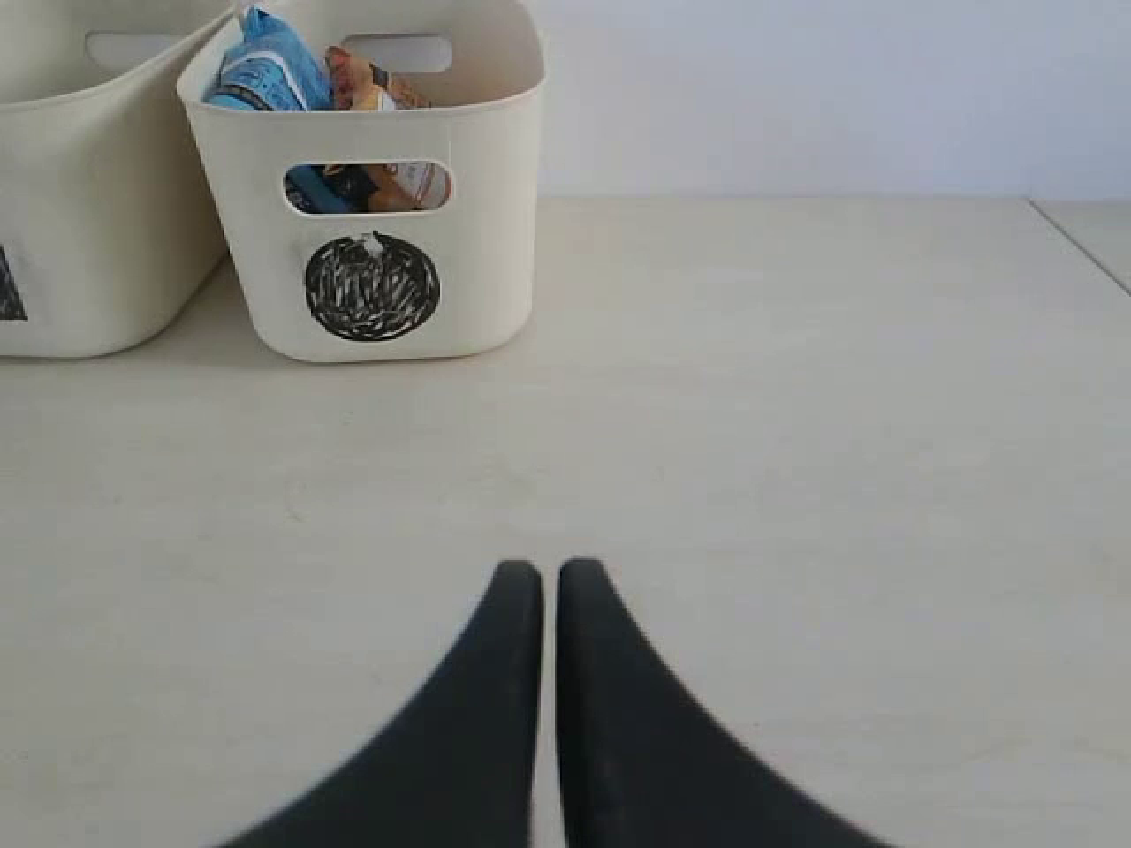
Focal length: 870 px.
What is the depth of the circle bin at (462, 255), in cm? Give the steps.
Real size ~ 15.7 cm
Edges: (211, 181), (536, 181)
Size in pixels = 536 - 211 = 325 px
Depth = focal length * real size / size in pixels = 870 * 15.7 / 325 = 42.0 cm
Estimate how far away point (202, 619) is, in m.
0.337
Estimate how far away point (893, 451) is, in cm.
42.2
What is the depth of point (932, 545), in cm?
37.1
